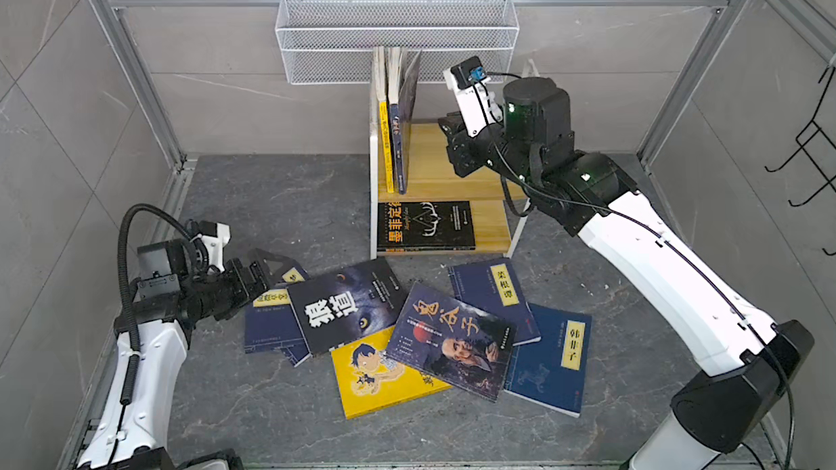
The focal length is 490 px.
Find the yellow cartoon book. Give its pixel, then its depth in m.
(370, 383), 0.861 m
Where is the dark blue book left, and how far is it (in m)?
(272, 322), 0.932 m
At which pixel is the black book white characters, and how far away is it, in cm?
(333, 311), 92.7 cm
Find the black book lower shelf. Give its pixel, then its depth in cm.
(428, 225), 103.8 cm
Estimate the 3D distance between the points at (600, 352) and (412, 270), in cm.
38.6
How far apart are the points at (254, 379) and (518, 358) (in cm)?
47.8
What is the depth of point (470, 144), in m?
0.64
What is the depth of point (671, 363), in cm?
90.4
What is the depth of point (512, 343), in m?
0.90
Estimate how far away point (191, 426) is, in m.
0.83
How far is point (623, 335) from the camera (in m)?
0.94
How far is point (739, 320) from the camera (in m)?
0.45
